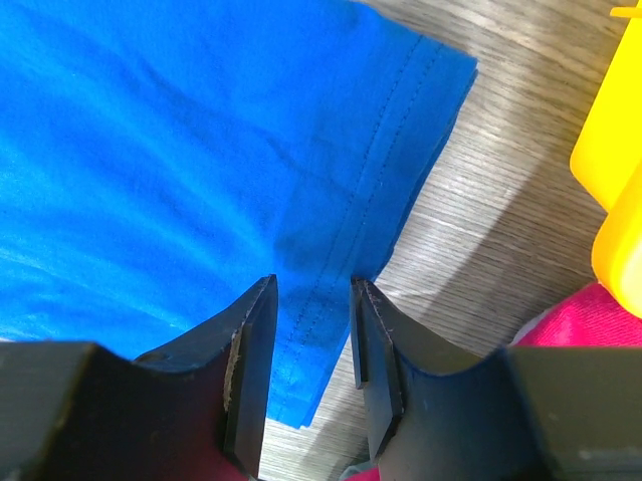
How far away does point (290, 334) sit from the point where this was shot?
About 18.0 centimeters

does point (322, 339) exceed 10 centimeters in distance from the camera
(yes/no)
Yes

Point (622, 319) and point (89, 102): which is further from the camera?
Point (89, 102)

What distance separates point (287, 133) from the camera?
About 13.6 centimeters

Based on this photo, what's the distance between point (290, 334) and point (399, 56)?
About 12.2 centimeters

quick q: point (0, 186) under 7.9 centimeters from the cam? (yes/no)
No

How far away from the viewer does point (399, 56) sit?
About 12.1 centimeters

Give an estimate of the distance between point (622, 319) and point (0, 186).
About 21.9 centimeters

